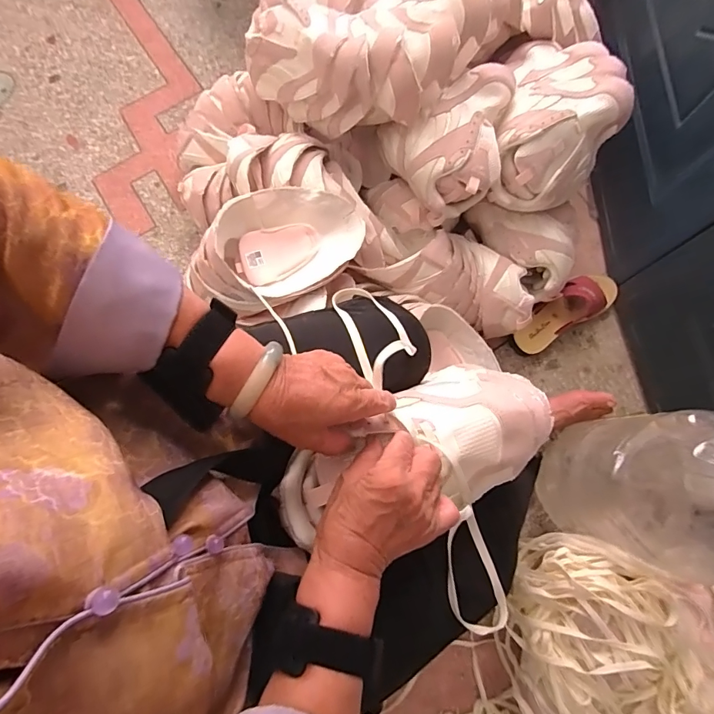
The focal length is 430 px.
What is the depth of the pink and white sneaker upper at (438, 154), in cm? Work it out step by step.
Opposite edges: (385, 160), (514, 78)
Actual size across the view ≈ 24.4 cm
Size in the image = √((514 − 385)² + (160 − 78)²) = 153 px
Distance = focal length × actual size ÷ size in the image = 430 × 24.4 ÷ 153 = 68.6 cm
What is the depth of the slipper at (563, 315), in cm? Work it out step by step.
Opposite edges: (513, 342), (613, 280)
Actual size across the view ≈ 22.1 cm
Size in the image = √((613 − 513)² + (342 − 280)²) = 118 px
Distance = focal length × actual size ÷ size in the image = 430 × 22.1 ÷ 118 = 80.5 cm
